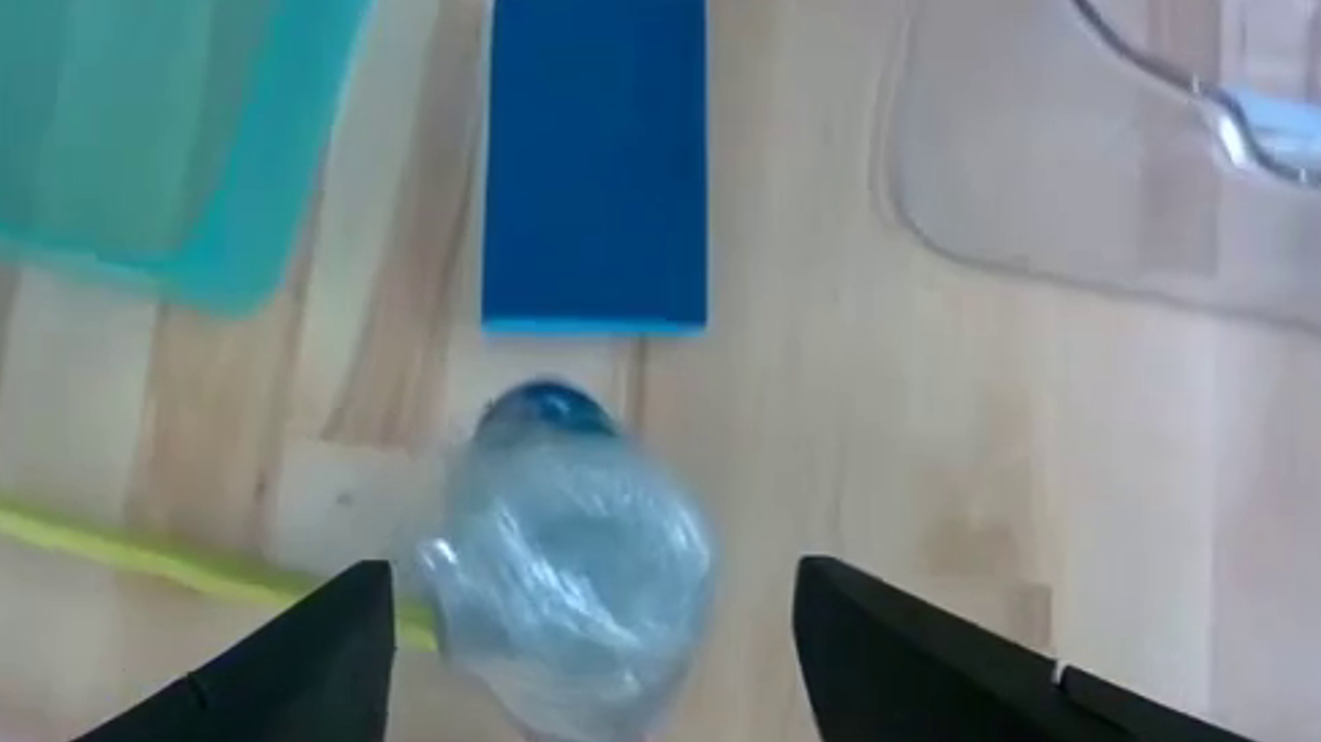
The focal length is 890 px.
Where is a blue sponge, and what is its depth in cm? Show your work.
Pixel: (593, 248)
Endpoints: (490, 156), (705, 156)
Apparent span = 705 - 490 = 215 px
Physical span: about 6.1 cm
Depth = focal length * physical span / apparent span = 890 * 6.1 / 215 = 25.3 cm
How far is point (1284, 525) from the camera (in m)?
0.246
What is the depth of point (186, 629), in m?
0.247
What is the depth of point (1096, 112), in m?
0.263
